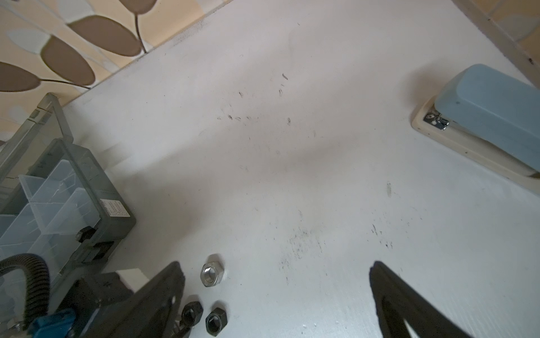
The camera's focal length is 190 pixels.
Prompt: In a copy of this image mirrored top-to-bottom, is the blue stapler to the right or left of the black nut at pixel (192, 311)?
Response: Right.

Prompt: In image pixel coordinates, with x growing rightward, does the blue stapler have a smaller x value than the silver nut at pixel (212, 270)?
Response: No.

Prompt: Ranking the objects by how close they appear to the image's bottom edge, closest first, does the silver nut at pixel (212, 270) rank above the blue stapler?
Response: Yes.

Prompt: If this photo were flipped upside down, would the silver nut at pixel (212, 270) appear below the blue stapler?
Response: No.

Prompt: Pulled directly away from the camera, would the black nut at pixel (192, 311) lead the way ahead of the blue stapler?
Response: Yes.

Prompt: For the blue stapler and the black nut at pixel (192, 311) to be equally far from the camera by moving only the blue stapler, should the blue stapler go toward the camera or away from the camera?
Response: Away from the camera.

